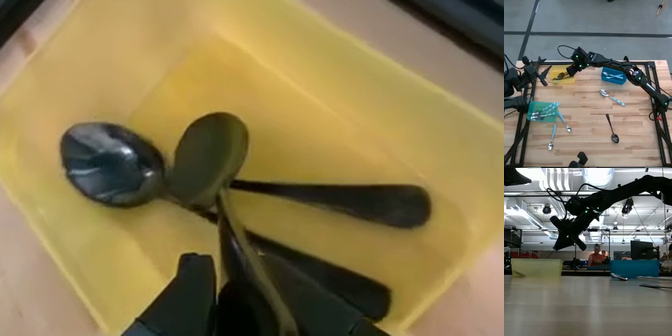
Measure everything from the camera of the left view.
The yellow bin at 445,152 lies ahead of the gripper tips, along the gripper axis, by 0.09 metres.
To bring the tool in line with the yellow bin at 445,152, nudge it right.
